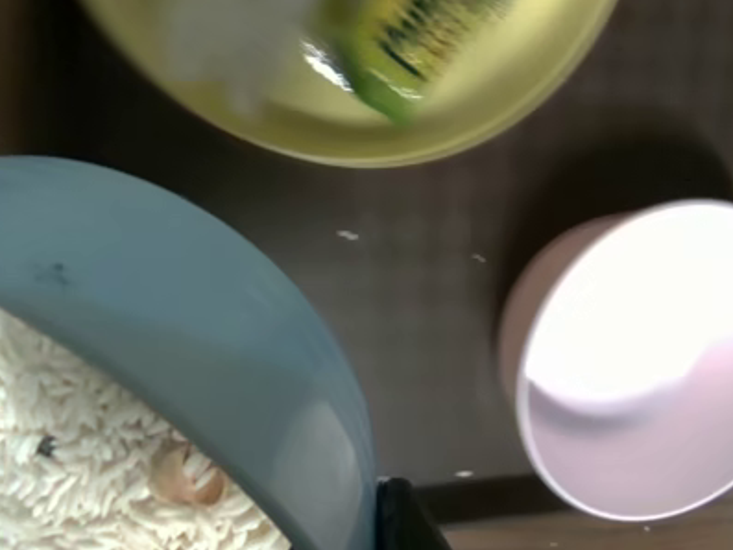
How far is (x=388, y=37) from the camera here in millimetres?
194

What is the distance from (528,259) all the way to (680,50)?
9.8 centimetres

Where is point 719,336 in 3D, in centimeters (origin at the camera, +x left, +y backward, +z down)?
(-14.2, -24.1, 2.5)

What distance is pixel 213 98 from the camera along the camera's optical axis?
0.185 metres

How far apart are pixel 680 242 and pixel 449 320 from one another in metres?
0.088

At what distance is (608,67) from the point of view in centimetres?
22.8

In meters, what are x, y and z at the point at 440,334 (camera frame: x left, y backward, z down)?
(-0.029, -0.238, 0.024)

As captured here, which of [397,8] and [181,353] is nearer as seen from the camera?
[181,353]

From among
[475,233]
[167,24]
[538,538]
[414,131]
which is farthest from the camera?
[538,538]

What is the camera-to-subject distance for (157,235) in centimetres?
7.8

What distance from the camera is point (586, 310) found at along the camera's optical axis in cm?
24.1

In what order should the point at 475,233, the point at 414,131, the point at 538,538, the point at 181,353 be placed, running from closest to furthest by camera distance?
the point at 181,353 < the point at 414,131 < the point at 475,233 < the point at 538,538

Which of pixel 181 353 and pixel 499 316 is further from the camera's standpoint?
pixel 499 316

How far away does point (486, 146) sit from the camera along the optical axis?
22.5 cm

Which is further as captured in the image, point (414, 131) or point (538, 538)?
point (538, 538)

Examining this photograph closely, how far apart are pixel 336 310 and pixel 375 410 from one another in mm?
45

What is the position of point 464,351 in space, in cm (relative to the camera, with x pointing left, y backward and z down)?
(-3.9, -24.1, 3.1)

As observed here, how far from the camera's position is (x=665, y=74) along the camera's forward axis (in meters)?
0.233

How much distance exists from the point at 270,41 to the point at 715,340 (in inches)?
8.10

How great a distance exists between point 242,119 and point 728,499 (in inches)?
11.33

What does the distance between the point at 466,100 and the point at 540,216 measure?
2.19 inches

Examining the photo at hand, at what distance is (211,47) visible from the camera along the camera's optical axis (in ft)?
0.606

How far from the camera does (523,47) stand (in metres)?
0.213
